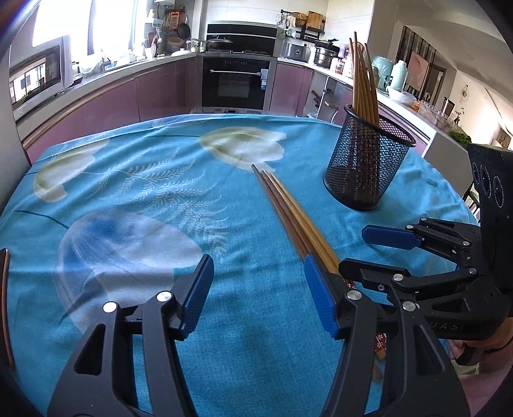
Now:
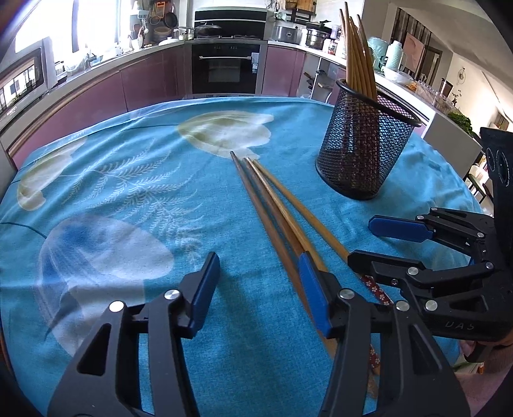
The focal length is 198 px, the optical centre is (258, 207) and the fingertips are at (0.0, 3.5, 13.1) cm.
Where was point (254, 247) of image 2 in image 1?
[271, 245]
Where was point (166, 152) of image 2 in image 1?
[191, 160]
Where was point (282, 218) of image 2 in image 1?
[296, 223]
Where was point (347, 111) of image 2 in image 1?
[352, 133]
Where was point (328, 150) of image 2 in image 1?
[334, 166]
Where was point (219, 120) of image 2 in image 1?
[237, 135]
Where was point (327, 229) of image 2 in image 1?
[332, 234]
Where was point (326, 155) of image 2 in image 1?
[333, 171]
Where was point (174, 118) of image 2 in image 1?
[196, 130]
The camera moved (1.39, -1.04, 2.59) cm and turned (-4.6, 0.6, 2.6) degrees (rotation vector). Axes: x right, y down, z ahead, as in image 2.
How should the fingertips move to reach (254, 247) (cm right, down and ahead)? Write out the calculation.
Match in image 1: (271, 245)
Lens distortion: small
With the camera's turn undone = (271, 245) rotated by (4.6, -0.6, -2.6) degrees = (270, 228)
Shift in y = 228 - 247 = -19 px
Pixels from centre = 228 - 207 = 21 px
Depth = (focal length * move down - pixels from centre * move ahead) / shift = (198 * (-1.04) - 21 * 2.59) / (-19) = (-205.92 - 54.39) / (-19) = -260.31 / (-19) = 13.7 cm
Right of the camera = (x - centre x) * depth / focal length = (254 - 258) * 13.7 / 198 = -0.3 cm
Down from the camera = (y - centre y) * depth / focal length = (247 - 207) * 13.7 / 198 = 2.8 cm
From the fingertips = (right, down, depth) - fingertips = (-0.3, 2.8, 13.7) - (0.0, 3.5, 13.1) = (-0.3, -0.7, 0.6) cm
Would the fingertips close on that exact spot? maybe
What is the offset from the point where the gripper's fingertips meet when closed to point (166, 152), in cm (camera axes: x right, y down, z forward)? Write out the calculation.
Match in image 1: (191, 160)
Lens distortion: too large to triangulate
Depth ~ 19.5 cm
Right of the camera ~ -10.1 cm
Down from the camera ~ -6.1 cm
From the fingertips = (right, down, depth) - fingertips = (-10.1, -6.1, 19.5) - (0.0, 3.5, 13.1) = (-10.1, -9.6, 6.4) cm
Would the fingertips close on that exact spot? no
